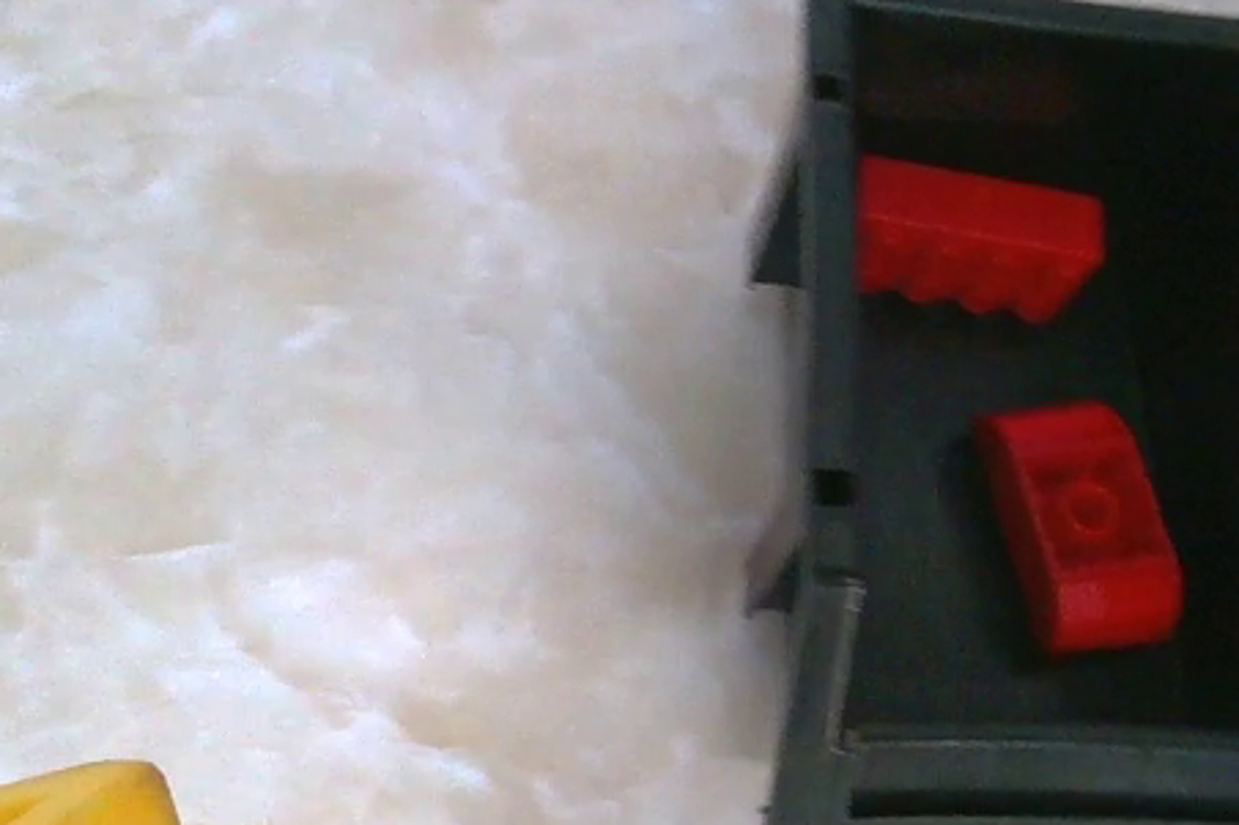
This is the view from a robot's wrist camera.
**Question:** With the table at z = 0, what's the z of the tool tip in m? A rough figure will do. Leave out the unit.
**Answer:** 0.16

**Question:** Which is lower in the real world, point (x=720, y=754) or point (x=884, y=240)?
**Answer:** point (x=720, y=754)

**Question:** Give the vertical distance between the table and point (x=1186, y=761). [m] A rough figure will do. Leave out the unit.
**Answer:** 0.04

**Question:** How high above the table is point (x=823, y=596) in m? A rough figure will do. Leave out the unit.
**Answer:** 0.07

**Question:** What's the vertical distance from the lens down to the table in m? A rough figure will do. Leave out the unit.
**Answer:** 0.25

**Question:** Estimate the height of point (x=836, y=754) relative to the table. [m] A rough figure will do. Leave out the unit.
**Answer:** 0.05

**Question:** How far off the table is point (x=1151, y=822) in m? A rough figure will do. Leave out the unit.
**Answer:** 0.03

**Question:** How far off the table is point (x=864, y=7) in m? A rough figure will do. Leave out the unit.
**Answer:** 0.08

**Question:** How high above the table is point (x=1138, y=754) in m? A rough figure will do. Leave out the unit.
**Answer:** 0.04

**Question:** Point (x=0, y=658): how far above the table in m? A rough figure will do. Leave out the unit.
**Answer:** 0.00

